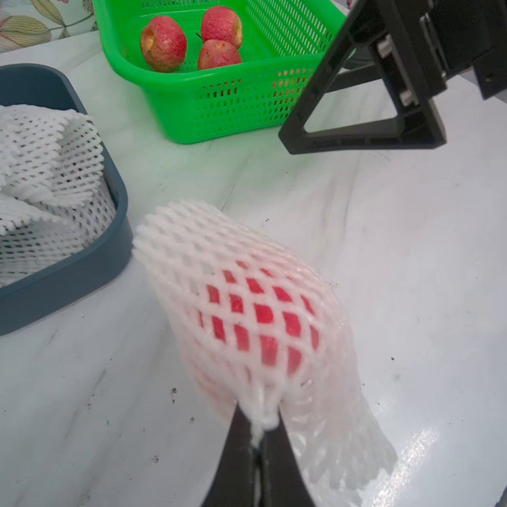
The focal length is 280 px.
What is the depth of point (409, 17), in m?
0.095
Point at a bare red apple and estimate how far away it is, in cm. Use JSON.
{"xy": [164, 43], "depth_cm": 35.5}
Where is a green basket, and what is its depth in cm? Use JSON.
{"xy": [214, 102], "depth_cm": 28.6}
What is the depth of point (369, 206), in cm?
31.8
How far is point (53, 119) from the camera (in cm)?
19.5
